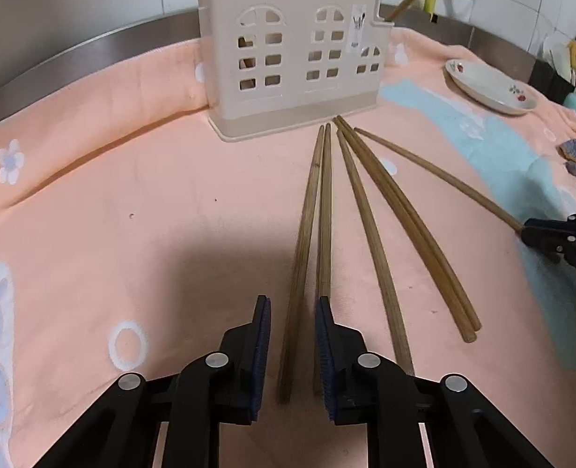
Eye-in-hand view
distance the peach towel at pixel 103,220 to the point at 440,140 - 33 centimetres
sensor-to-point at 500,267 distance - 17 centimetres
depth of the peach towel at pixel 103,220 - 19 centimetres
